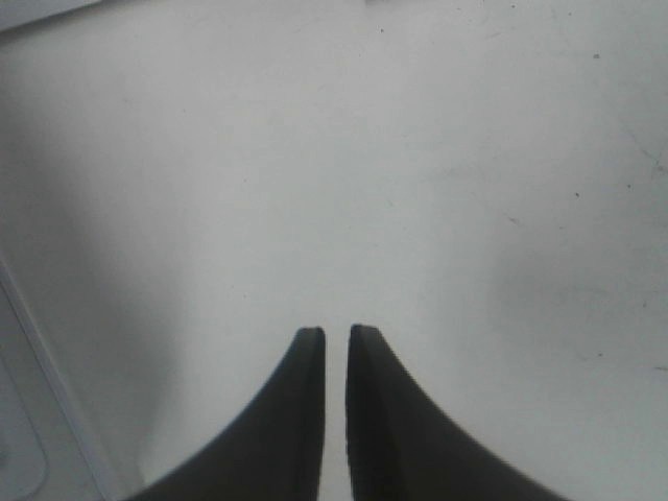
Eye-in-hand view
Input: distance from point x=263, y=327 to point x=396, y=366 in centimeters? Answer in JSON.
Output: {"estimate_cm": 18.6}
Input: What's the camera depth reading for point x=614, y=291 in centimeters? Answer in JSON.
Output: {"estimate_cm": 22.3}
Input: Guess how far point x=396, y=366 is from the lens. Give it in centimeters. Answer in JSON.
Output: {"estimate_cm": 9.7}
